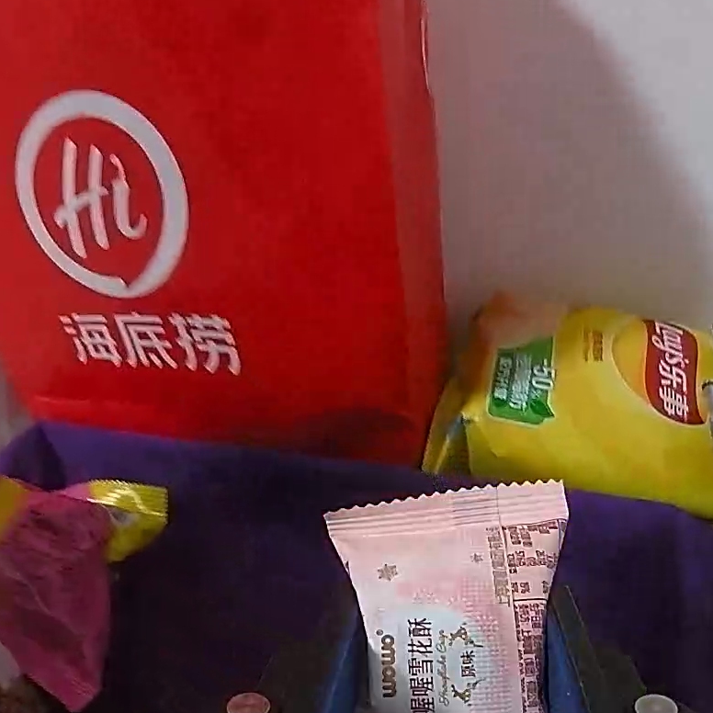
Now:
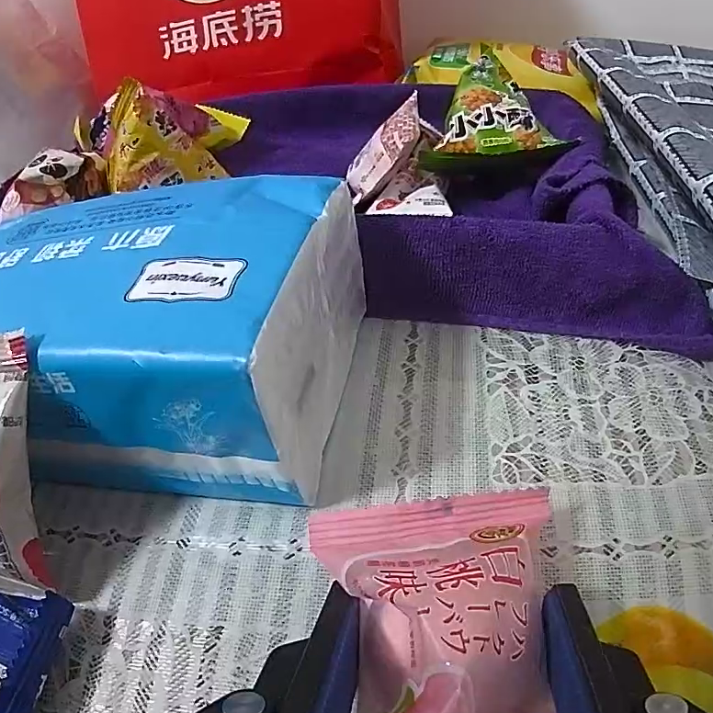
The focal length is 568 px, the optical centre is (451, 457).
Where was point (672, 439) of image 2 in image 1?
out of view
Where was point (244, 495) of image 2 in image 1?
out of view
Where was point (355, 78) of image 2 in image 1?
[365, 450]
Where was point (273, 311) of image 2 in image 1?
out of view
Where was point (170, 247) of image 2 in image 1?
out of view
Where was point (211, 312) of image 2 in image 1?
out of view
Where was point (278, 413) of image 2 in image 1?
out of view
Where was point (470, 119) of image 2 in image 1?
out of view
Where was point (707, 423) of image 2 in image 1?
out of view
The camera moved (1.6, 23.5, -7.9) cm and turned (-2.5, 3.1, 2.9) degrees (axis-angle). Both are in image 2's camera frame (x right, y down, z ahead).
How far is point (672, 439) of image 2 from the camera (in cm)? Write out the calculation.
In image 1: out of view, so can't triangulate
Estimated depth ~ 15.9 cm
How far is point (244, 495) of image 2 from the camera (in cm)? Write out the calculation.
In image 1: out of view, so can't triangulate
Estimated depth ~ 14.0 cm
